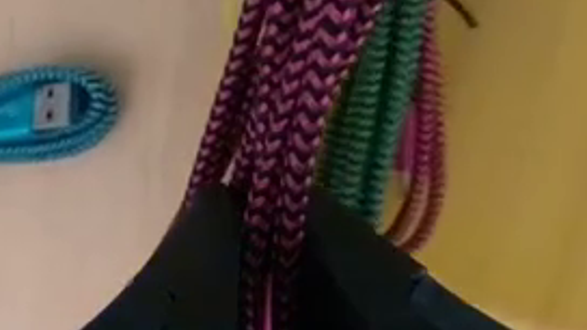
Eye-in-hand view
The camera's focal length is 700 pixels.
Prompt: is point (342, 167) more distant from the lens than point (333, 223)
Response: Yes

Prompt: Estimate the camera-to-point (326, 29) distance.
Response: Estimated at 84 mm.

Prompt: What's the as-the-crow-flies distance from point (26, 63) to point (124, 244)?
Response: I get 59 mm.

